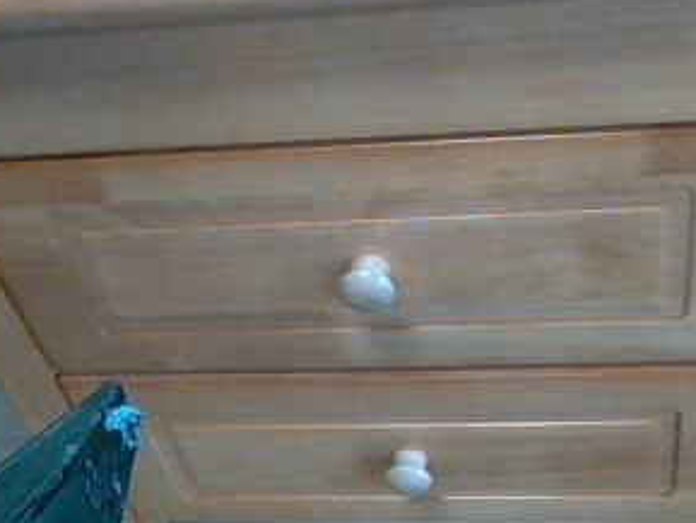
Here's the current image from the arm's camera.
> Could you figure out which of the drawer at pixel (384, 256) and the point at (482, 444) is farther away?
The point at (482, 444)
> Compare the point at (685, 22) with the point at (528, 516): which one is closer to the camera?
The point at (685, 22)
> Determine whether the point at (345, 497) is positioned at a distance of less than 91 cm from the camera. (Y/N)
Y
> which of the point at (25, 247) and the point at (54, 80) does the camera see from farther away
The point at (25, 247)
